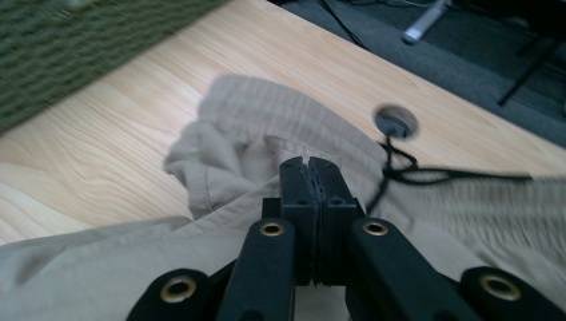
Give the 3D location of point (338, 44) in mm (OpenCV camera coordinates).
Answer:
(72, -149, 374)

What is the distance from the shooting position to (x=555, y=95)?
53.56 inches

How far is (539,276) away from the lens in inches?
9.09

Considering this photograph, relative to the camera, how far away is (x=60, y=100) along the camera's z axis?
28.9cm

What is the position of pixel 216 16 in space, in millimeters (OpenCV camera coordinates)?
(-87, -191, 385)

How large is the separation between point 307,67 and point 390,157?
0.146m

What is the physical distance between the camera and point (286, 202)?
0.082 m

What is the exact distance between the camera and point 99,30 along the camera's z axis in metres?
0.284

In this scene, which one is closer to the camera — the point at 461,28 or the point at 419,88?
the point at 419,88

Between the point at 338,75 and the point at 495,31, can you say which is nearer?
the point at 338,75

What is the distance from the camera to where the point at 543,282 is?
228 mm

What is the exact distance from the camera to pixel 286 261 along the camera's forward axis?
0.060 metres

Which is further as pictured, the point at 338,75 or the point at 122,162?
the point at 338,75

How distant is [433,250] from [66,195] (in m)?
0.305

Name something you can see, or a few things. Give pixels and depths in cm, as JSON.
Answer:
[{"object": "shorts", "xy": [254, 146], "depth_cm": 25.8}, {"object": "black drawstring", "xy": [413, 174], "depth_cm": 27.3}]

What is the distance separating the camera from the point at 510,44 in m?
1.557

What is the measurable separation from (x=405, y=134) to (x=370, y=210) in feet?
0.339

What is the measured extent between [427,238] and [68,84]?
36.5 centimetres
